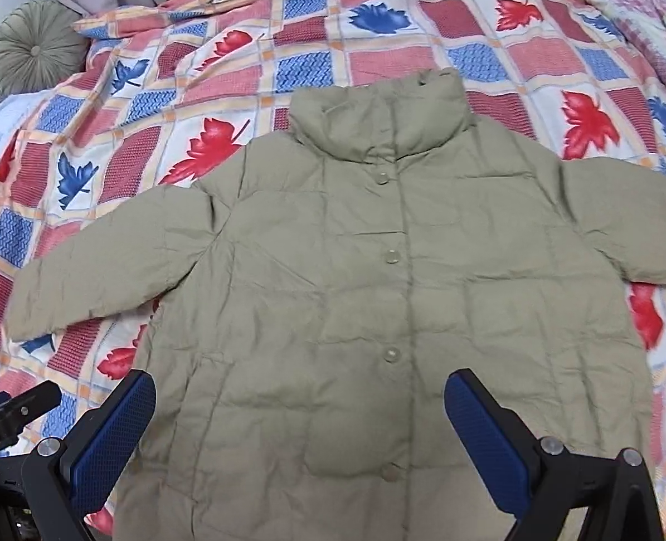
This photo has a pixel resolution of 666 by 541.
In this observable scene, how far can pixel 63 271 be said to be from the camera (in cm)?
41.4

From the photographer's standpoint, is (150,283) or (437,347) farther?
(150,283)

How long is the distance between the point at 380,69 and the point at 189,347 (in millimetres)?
494

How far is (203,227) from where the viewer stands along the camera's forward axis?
387mm

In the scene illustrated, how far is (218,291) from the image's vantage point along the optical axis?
358 mm

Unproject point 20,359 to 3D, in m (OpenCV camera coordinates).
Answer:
(-0.555, 0.161, 0.406)

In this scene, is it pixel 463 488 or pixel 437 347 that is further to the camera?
pixel 437 347

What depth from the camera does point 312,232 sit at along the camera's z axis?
36.9 cm

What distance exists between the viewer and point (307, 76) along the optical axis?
0.510 metres

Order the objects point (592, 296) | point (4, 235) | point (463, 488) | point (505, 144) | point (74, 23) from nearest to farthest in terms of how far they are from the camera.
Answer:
point (463, 488) < point (592, 296) < point (505, 144) < point (4, 235) < point (74, 23)

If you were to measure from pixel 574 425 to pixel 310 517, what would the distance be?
0.253 m

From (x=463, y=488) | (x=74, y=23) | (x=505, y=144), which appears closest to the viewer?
(x=463, y=488)

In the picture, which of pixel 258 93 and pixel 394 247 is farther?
pixel 258 93

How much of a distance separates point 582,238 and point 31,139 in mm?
954

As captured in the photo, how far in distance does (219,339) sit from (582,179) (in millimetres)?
460

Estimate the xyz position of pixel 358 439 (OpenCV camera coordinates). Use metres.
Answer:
(0.024, 0.142, 0.264)

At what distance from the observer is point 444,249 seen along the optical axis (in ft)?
1.129

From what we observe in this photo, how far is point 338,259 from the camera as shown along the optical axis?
35.0cm

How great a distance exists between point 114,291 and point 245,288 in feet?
0.599

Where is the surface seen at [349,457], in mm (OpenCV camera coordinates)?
(17, 156, 258)

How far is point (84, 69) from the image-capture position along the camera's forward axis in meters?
0.698

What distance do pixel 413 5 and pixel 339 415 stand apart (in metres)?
0.730

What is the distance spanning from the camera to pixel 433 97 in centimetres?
37.2
